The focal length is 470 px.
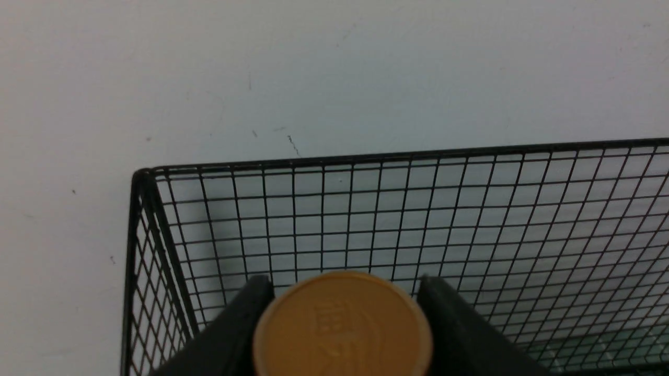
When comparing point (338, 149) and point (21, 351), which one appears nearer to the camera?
point (338, 149)

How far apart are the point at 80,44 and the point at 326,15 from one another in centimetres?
10.6

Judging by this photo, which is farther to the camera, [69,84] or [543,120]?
[543,120]

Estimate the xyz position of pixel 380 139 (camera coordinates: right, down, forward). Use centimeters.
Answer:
(2.4, -3.0, 25.4)

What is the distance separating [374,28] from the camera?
0.217 meters

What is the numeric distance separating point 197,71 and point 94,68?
4.3cm

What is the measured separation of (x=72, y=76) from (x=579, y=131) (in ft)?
0.868

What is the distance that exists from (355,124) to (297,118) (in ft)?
0.101

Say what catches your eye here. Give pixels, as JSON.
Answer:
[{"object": "round gold cap", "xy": [343, 326]}]

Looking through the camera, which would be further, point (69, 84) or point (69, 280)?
point (69, 280)

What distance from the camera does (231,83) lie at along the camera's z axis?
0.724ft

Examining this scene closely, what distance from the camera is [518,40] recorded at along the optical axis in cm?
23.2

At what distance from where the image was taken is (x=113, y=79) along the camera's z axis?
211 mm

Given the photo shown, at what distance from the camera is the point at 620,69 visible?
253 mm

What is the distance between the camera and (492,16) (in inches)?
8.83

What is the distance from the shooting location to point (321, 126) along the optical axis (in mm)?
242

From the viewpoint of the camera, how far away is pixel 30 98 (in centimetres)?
21.2

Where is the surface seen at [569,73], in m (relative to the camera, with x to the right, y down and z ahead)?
(0.122, -0.063, 0.249)
